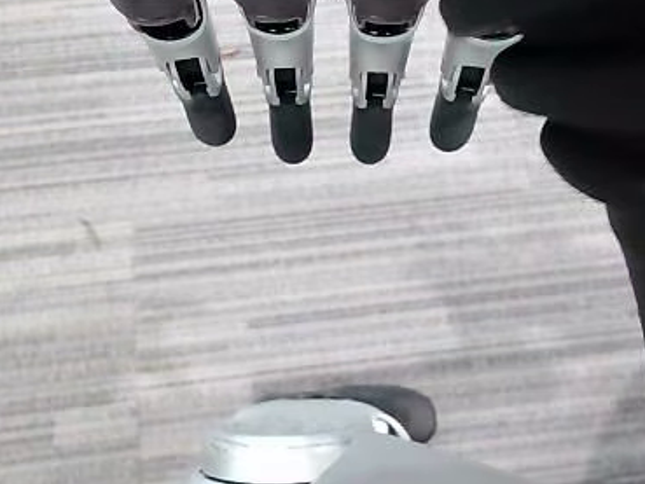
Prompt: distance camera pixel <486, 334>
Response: The image puts pixel <486, 334> at a depth of 534 mm.

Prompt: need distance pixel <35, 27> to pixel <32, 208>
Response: Between pixel <35, 27> and pixel <32, 208>, the distance is 218 mm.

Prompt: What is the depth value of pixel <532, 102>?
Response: In camera coordinates, pixel <532, 102> has a depth of 64 mm.

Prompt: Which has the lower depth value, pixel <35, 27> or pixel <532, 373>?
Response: Between pixel <35, 27> and pixel <532, 373>, the lens is nearest to pixel <532, 373>.

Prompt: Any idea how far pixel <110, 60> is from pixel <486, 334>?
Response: As the crow flies, pixel <110, 60> to pixel <486, 334> is 520 mm.

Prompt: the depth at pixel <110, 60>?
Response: The estimated depth of pixel <110, 60> from the camera is 630 mm.

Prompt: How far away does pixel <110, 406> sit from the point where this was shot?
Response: In camera coordinates, pixel <110, 406> has a depth of 530 mm.

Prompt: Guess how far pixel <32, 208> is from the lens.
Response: The range from the camera to pixel <32, 208> is 590 mm.

